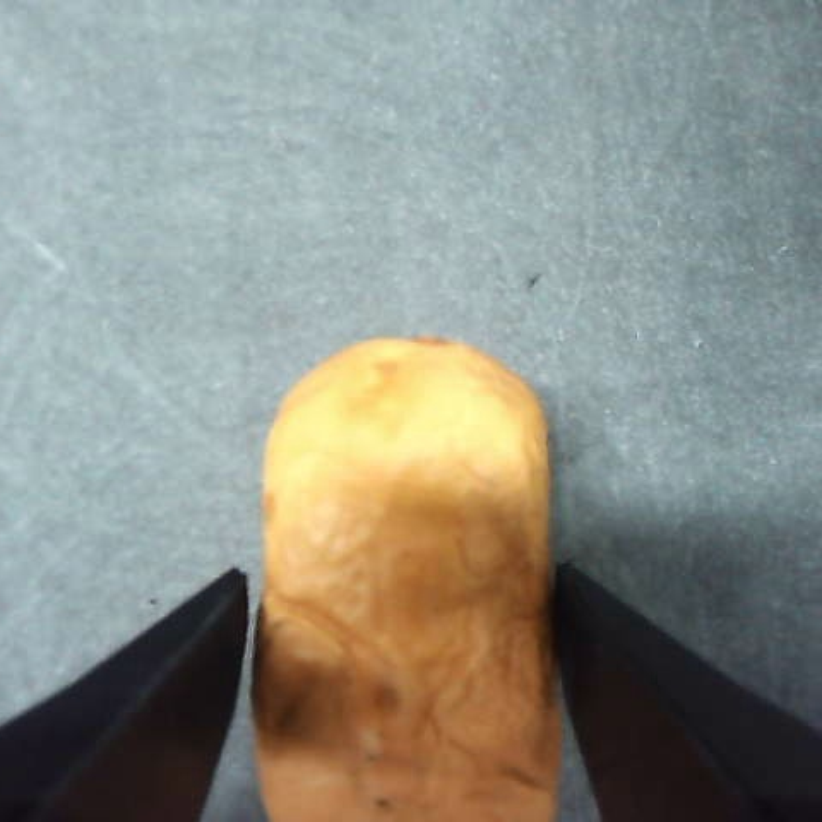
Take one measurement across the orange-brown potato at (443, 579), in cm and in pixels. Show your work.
True size: about 4.3 cm
Opposite edges: (262, 579), (550, 579)
Size in pixels = 550 - 262 = 288 px
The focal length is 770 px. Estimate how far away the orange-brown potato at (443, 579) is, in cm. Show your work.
Depth = focal length * true size / size in pixels = 770 * 4.3 / 288 = 11.5 cm
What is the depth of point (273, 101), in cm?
15.8
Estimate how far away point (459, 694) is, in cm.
10.7
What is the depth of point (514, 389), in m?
0.12
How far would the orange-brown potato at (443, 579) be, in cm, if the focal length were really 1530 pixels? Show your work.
Depth = focal length * true size / size in pixels = 1530 * 4.3 / 288 = 22.8 cm
